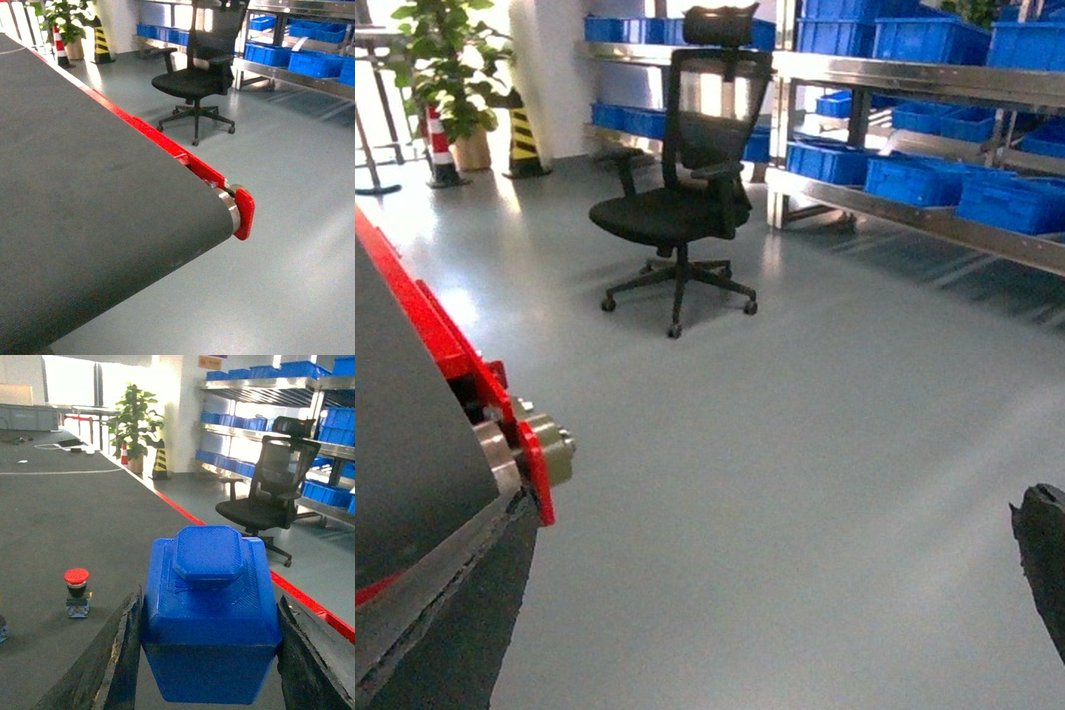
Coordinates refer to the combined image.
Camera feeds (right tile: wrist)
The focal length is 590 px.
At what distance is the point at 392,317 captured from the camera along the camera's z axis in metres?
0.654

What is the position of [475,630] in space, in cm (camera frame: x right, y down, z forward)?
(-3.2, 3.7, 8.0)

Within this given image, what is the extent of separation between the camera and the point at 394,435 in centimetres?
47.2

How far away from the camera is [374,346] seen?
59.6 centimetres

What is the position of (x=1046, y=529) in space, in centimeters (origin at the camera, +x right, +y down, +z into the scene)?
(5.3, 2.7, 9.1)

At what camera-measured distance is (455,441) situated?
47.4 cm

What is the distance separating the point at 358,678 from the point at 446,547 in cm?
2.2

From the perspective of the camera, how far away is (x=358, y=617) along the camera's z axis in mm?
70

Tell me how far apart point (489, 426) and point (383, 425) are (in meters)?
0.081

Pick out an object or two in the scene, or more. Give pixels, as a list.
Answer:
- smooth grey floor (829, 415)

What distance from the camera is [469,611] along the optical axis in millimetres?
78

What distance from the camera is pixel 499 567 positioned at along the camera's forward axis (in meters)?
0.085

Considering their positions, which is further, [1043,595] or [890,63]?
[890,63]

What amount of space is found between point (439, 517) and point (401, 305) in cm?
33.4

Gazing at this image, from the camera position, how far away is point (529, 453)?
1.564 ft

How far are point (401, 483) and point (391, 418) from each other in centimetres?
7.8

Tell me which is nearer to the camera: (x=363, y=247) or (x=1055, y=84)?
(x=363, y=247)

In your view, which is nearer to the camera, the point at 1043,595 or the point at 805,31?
the point at 1043,595
